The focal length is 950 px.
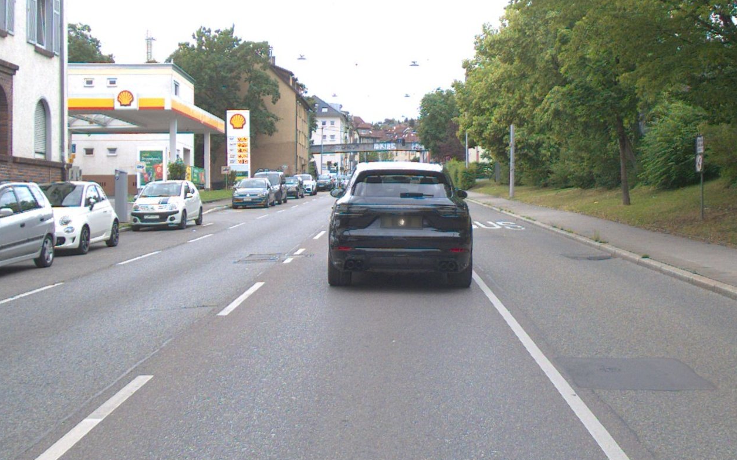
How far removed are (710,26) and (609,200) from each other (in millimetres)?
12461

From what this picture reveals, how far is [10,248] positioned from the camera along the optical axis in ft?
51.3

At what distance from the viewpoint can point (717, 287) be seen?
498 inches

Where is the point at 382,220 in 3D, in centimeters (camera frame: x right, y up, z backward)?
(18, 12, -1191)

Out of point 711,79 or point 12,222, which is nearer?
point 12,222

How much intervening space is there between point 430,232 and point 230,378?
5064 mm

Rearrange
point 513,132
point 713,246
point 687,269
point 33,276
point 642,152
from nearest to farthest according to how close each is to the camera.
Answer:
1. point 687,269
2. point 33,276
3. point 713,246
4. point 642,152
5. point 513,132

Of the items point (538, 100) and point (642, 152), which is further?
point (538, 100)

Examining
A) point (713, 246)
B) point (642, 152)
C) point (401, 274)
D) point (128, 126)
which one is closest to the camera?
point (401, 274)

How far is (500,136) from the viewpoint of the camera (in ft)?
187

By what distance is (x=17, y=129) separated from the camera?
2662 centimetres

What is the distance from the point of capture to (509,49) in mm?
42155

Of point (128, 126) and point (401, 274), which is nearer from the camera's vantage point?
point (401, 274)

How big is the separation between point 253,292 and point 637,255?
7816mm

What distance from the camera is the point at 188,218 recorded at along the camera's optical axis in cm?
2989

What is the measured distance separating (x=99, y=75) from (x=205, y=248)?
2401 inches

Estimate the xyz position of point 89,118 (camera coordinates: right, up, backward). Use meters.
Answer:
(-17.94, 6.90, -61.81)

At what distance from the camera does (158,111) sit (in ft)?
185

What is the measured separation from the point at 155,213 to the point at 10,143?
4692 mm

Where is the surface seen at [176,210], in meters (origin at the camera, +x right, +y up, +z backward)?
(-5.81, 0.57, -29.06)

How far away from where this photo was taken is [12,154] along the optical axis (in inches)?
1022

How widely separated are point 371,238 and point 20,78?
18.1 metres

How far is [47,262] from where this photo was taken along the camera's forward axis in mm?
17313
